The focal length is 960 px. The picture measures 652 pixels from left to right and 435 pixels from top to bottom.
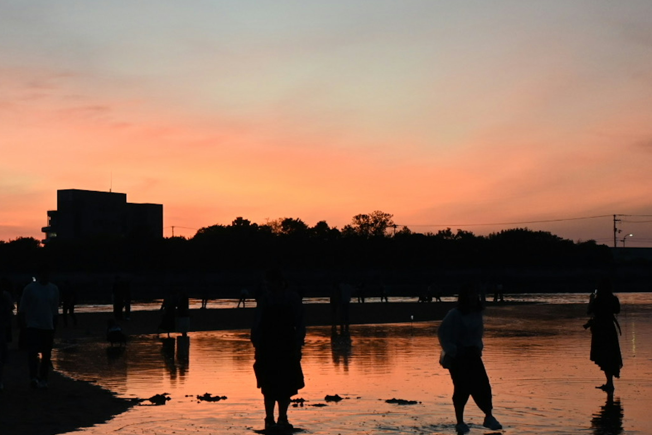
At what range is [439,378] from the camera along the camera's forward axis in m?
17.7

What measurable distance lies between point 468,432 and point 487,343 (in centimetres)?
1521

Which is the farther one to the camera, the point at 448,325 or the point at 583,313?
the point at 583,313

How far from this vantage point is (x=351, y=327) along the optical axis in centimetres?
3575

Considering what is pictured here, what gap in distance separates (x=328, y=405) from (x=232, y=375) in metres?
4.48

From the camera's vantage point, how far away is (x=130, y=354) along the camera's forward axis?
2368 centimetres

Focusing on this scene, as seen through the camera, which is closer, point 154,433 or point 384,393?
point 154,433

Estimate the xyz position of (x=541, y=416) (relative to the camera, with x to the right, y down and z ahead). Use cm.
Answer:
(285, 266, 1306)

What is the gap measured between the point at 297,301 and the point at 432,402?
348cm

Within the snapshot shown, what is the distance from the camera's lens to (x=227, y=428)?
11972mm

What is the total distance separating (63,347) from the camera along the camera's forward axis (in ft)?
85.1

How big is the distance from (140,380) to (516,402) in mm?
7040

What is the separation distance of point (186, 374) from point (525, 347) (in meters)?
10.5

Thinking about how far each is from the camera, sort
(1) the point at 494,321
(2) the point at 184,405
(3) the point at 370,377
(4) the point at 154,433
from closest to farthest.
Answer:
(4) the point at 154,433
(2) the point at 184,405
(3) the point at 370,377
(1) the point at 494,321

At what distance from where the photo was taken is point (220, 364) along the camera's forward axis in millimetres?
20717

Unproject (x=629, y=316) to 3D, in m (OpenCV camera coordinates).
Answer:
(13.39, 4.40, 43.81)

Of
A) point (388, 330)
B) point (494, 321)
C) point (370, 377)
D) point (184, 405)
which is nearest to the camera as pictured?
point (184, 405)

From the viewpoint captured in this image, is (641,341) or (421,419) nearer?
(421,419)

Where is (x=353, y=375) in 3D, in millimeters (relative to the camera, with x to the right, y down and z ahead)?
(516, 3018, 18387)

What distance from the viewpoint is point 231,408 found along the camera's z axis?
13.7 m

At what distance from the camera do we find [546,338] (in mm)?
28997

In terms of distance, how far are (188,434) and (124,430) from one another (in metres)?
0.95

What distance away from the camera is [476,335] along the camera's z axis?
1210cm
